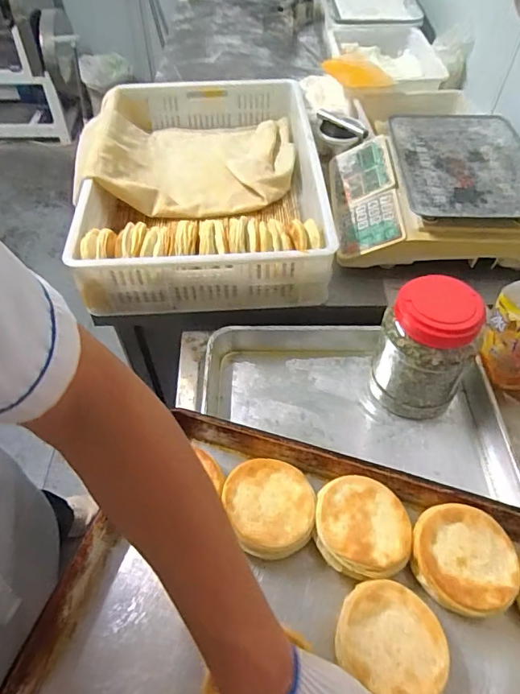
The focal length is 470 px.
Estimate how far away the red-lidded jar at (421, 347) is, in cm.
65.2
